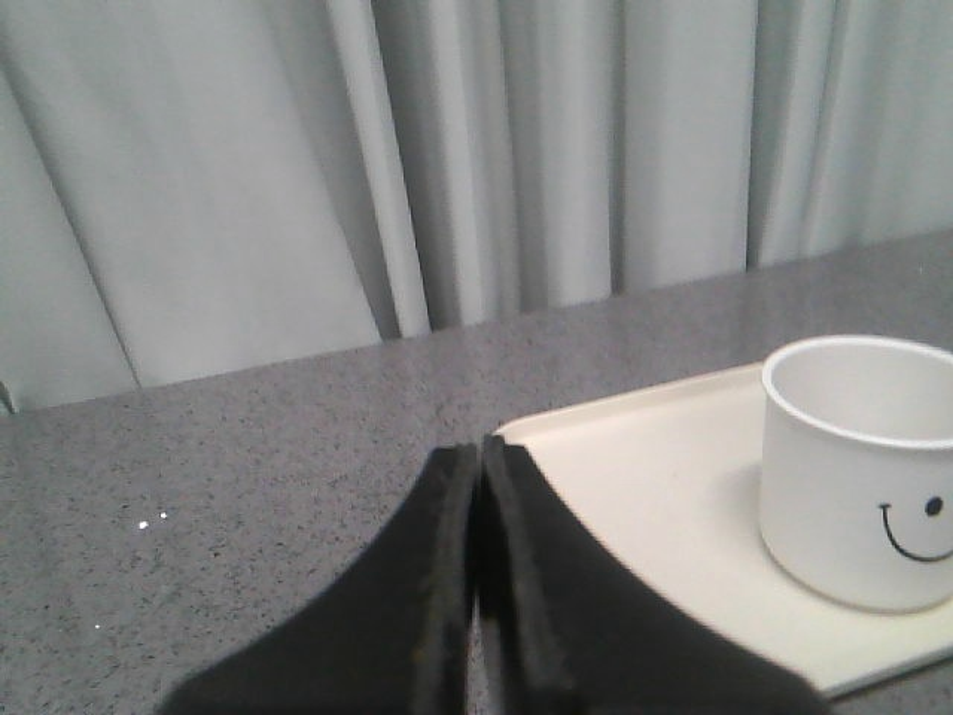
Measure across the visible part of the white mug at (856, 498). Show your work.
Physical span ≈ 12.2 cm
Edges: (856, 335), (856, 605)
Span in pixels = 605 - 335 = 270 px
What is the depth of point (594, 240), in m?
0.646
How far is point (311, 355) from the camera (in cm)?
60.0
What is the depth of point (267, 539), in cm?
39.6
